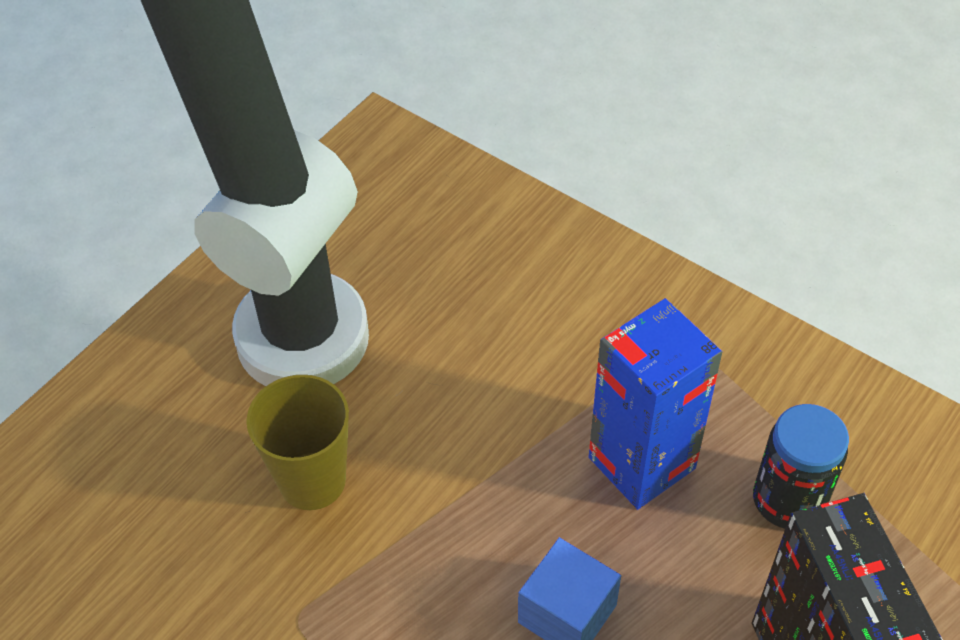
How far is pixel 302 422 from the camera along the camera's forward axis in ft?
4.086

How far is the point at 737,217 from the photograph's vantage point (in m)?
2.333

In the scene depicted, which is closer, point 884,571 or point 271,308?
point 884,571

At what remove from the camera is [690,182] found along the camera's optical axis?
2384 millimetres

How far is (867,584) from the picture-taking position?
0.973 m

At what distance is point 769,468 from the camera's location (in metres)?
1.175

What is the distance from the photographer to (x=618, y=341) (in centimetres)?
111.7

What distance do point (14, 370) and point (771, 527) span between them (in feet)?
4.555

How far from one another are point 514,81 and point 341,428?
1451 mm

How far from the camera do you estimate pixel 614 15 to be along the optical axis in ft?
8.707

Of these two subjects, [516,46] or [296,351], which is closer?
[296,351]

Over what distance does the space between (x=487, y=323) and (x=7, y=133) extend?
4.797ft

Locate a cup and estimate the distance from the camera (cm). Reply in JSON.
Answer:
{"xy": [302, 431], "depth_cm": 125.5}

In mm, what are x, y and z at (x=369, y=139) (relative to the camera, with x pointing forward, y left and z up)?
(1533, 127, 208)

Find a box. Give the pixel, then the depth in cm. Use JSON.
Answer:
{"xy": [652, 401], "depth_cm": 109.6}

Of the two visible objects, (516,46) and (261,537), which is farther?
(516,46)

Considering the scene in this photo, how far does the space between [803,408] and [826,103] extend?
1.464 m

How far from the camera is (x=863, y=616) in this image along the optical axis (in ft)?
3.143

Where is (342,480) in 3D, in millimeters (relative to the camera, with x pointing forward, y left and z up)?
(1238, 128, -149)
